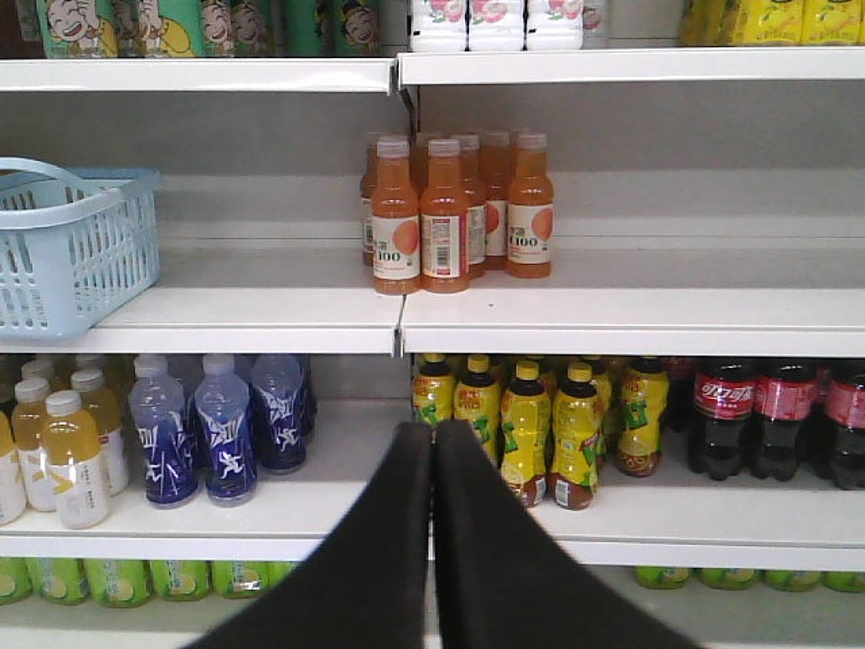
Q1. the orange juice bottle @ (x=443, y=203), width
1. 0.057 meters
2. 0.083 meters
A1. 1

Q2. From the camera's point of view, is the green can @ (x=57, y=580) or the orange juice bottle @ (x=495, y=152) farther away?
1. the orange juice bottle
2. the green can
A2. 2

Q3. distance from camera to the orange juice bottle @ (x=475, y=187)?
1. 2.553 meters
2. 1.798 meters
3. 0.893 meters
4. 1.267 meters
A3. 3

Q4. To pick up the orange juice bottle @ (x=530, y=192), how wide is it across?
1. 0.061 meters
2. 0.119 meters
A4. 1

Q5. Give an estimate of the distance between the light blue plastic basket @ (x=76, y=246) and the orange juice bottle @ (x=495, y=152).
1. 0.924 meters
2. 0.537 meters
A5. 2

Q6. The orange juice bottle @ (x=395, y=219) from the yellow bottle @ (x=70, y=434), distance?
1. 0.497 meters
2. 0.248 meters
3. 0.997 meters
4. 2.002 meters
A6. 1

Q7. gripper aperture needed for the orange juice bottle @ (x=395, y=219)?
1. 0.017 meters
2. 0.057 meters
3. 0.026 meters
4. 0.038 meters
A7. 2

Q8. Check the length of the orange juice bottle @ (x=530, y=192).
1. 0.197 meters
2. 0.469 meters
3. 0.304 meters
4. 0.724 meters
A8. 1

